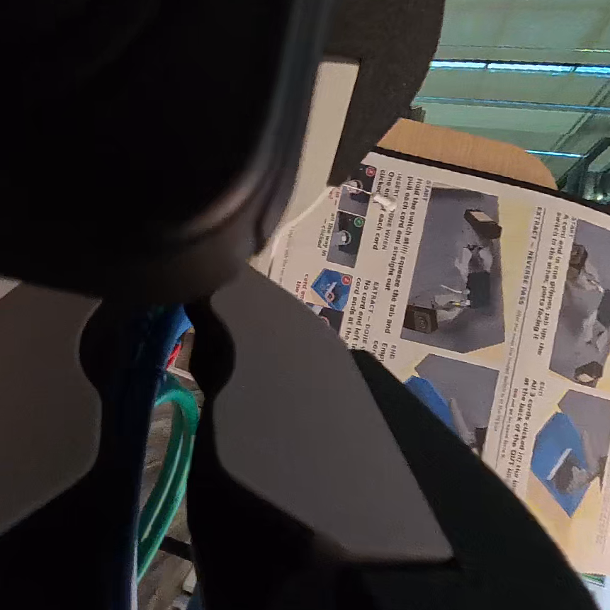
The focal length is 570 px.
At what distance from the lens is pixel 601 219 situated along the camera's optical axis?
20.90 inches

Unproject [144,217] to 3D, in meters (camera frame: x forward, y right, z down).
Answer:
(0.035, -0.011, -0.006)

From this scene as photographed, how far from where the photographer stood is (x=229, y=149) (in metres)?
0.036

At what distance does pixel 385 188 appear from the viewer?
47.4 centimetres

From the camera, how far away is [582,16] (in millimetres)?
4770

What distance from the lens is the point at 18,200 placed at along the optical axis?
34 mm

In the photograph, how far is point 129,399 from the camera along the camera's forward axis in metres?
0.113

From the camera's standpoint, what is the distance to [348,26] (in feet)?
0.376

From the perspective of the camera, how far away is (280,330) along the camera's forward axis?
0.101 m

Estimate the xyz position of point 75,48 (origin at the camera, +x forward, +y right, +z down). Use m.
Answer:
(0.034, -0.015, -0.017)

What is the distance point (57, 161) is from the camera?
3.4cm
